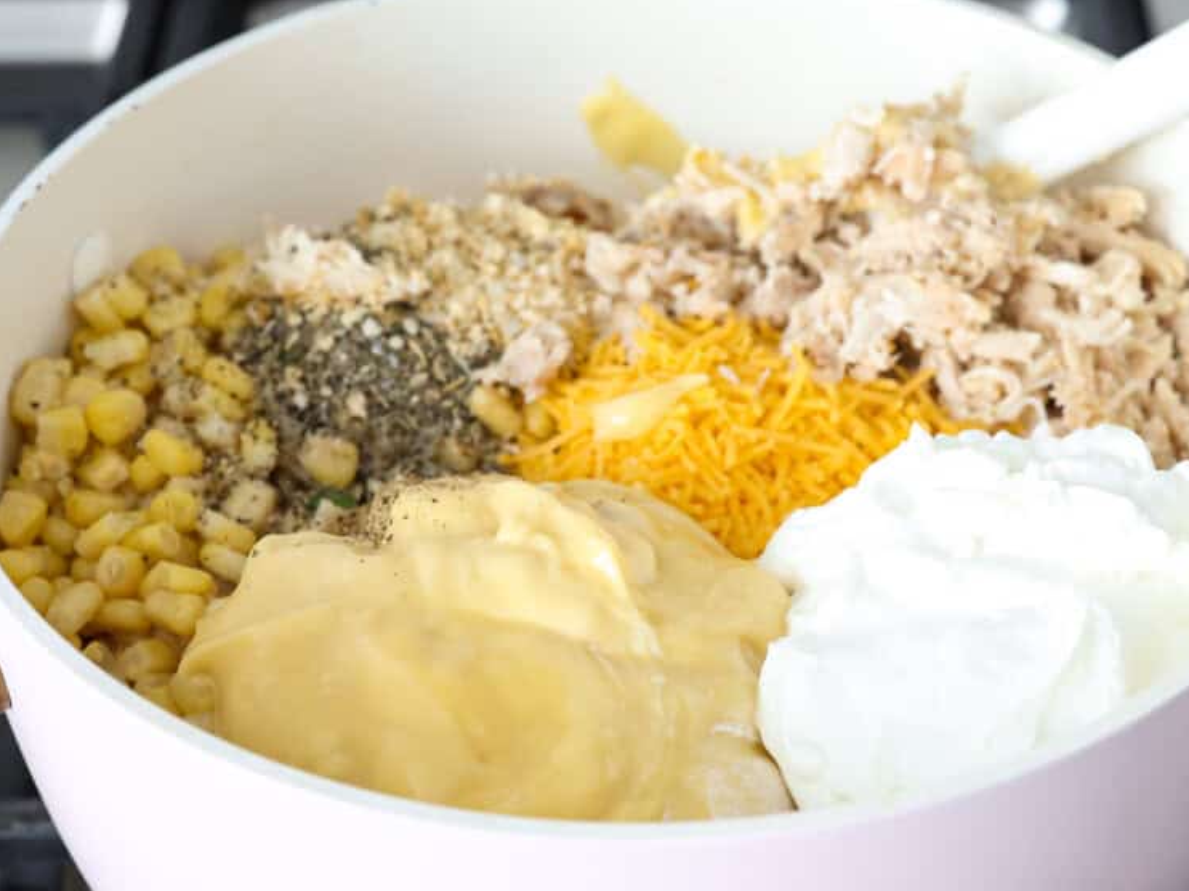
Tell me which of the pot rim @ (600, 829) and the pile of corn @ (138, 471) is more distant from the lens.
The pile of corn
How long would a straight line from the shredded cheddar cheese @ (720, 425) to the pot rim @ (600, 829) be? Round it. Say it as you would aloud.
Six inches
